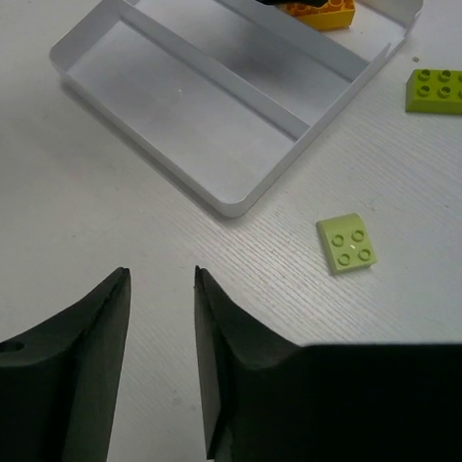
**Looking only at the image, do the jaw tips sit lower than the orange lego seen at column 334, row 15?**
Yes.

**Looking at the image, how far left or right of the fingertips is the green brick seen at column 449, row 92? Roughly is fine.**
Around 237 millimeters right.

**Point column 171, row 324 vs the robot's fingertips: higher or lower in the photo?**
Point column 171, row 324 is lower in the photo.

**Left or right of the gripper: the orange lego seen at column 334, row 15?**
Right, as far as I can tell.

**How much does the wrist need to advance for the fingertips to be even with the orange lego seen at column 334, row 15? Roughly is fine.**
315 millimeters in the pointing direction.

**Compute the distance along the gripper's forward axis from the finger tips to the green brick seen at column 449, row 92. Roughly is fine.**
The green brick seen at column 449, row 92 is 221 millimeters ahead.

